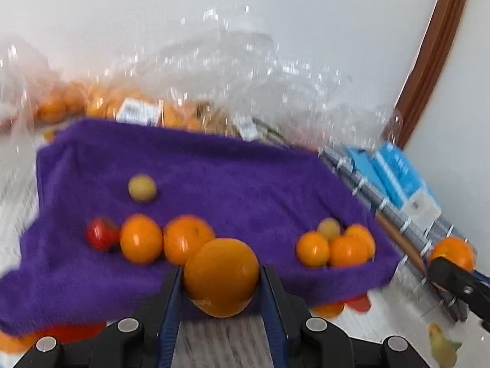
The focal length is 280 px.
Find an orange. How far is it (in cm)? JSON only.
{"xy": [221, 274], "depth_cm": 11.0}
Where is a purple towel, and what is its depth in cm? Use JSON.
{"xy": [261, 195], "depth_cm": 32.0}
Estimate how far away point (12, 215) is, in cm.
18.7
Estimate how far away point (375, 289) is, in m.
0.260
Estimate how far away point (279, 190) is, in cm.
33.9
